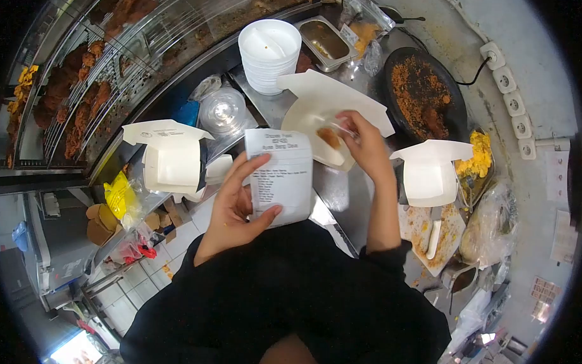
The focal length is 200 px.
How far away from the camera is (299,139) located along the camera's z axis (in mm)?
231

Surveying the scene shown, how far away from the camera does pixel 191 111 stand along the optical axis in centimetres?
46.9

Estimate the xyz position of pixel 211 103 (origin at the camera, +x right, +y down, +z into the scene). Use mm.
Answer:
(-219, -218, 475)

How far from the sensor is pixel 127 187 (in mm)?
448

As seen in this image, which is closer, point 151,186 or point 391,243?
point 391,243

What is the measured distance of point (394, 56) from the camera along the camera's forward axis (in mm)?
433

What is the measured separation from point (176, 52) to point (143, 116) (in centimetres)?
18.6

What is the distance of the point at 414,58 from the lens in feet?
1.473

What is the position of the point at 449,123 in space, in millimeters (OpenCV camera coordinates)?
(520, -192, 459)

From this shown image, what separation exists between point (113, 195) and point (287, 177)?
1.965 ft

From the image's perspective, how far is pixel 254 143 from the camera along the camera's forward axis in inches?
8.43

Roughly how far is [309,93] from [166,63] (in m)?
0.374

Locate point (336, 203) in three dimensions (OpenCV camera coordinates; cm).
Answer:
(12.1, 5.6, 50.5)

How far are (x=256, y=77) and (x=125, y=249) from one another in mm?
1415

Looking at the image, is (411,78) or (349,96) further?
(411,78)

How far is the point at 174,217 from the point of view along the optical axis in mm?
1003

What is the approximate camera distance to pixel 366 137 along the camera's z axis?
11.73 inches

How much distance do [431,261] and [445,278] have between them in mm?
119

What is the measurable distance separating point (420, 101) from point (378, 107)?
0.932 feet

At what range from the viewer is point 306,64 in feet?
1.646
